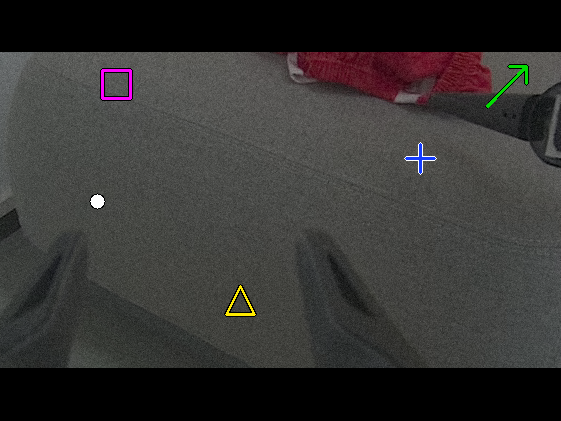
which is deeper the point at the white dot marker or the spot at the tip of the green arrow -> The spot at the tip of the green arrow
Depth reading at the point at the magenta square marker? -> 45.1 cm
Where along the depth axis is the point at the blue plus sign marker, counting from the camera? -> 41.1 cm
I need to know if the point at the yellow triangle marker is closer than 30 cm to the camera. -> No
